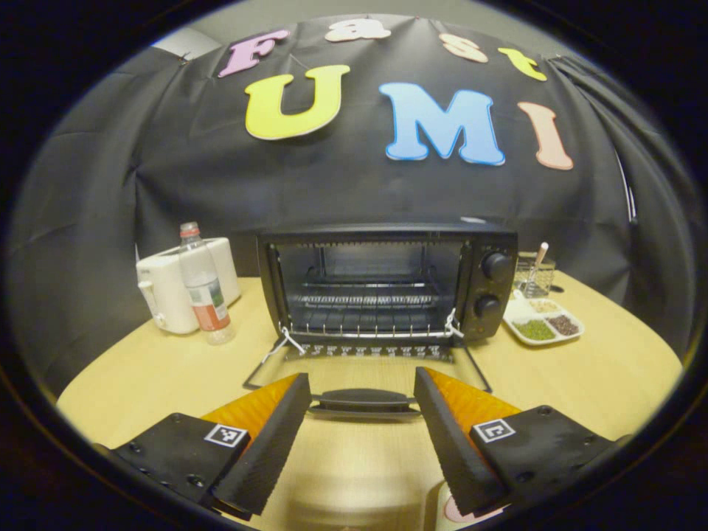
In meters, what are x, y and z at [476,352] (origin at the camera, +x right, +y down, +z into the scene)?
(0.189, 0.152, 0.306)

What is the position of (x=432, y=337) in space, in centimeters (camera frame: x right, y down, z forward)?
(11.7, 12.1, 32.3)

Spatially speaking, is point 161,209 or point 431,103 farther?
point 161,209

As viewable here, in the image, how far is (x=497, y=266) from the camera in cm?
26.2

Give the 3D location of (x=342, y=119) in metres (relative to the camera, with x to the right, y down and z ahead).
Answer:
(-0.033, -0.478, 0.555)

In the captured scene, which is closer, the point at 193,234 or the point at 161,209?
the point at 193,234

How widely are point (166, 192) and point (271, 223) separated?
1.507ft

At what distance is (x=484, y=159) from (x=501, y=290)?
0.505m

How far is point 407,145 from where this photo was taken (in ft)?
1.871

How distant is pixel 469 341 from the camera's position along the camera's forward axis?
1.048 feet

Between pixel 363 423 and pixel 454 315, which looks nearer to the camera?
pixel 363 423

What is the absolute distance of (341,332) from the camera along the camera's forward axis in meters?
0.348

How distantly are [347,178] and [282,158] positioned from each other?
204 mm

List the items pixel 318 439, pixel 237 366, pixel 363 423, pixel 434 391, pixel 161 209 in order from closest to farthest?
1. pixel 434 391
2. pixel 318 439
3. pixel 363 423
4. pixel 237 366
5. pixel 161 209

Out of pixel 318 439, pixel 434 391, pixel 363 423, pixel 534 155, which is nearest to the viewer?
pixel 434 391

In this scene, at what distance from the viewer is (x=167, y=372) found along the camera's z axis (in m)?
0.263

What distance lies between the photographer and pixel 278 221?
658 millimetres

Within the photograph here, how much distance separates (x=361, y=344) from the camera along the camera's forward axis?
350 mm

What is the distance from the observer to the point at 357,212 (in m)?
0.644

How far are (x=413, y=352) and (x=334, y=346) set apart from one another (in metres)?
0.126

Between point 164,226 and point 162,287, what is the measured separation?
1.662ft

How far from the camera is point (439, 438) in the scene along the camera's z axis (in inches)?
2.92

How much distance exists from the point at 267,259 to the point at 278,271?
2.6cm
